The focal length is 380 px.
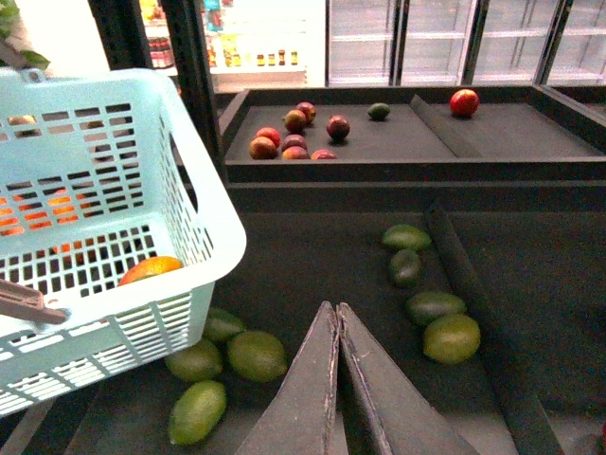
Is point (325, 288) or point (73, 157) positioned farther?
point (325, 288)

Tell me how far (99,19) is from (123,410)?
737 mm

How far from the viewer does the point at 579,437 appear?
460 millimetres

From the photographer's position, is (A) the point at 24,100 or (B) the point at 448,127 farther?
(B) the point at 448,127

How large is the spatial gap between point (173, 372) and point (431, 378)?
1.177 feet

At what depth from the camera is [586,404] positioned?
0.493 meters

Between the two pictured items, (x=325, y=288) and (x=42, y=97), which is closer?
(x=42, y=97)

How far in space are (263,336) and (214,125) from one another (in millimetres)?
534

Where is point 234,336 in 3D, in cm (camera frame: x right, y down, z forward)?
(-10.3, 15.6, 56.4)

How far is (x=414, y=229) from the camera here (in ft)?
2.470

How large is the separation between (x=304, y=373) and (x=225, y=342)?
52.2cm

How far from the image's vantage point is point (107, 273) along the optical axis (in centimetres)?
45.5

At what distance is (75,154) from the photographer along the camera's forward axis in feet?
1.379

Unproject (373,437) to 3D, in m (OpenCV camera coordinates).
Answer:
(0.012, 0.036, 0.066)

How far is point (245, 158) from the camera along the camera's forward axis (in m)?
1.131

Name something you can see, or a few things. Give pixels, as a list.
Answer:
- dark tray (311, 255)

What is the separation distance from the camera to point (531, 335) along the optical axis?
58.6 centimetres

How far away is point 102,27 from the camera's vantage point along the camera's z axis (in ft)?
2.506
